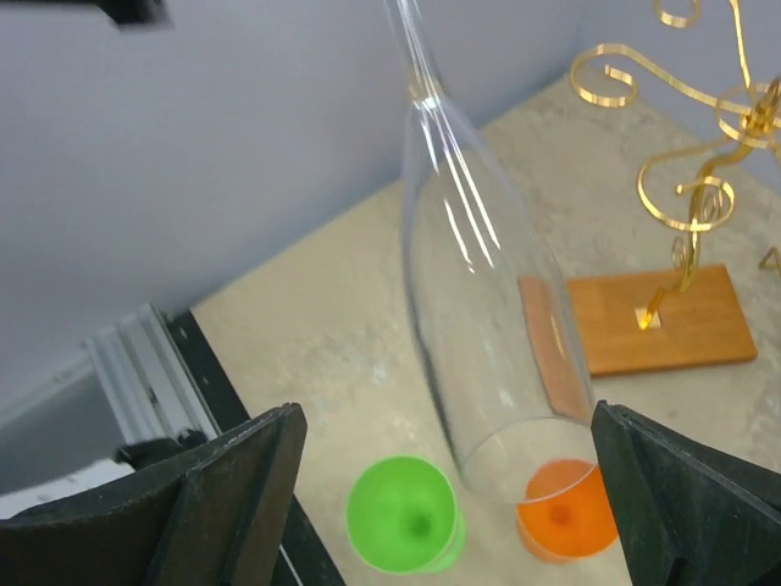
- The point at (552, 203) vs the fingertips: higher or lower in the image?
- higher
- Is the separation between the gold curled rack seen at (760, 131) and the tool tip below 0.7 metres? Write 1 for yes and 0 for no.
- 1
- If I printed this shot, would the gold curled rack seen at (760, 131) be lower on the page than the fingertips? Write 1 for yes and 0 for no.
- 0
